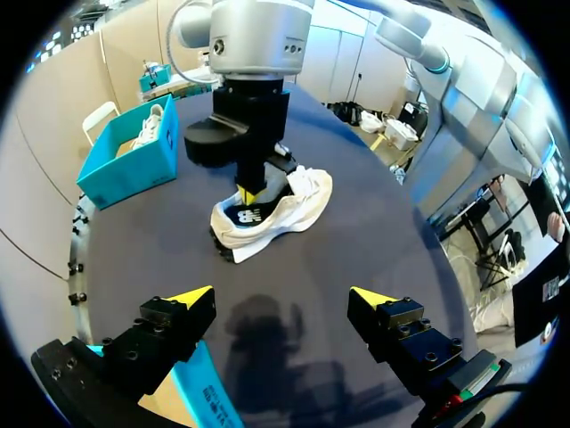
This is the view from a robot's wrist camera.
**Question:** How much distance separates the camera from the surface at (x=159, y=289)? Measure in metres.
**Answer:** Approx. 0.304 metres

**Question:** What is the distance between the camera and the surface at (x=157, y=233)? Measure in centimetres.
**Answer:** Approx. 36.9 centimetres

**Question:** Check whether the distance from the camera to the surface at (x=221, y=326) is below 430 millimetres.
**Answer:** Yes

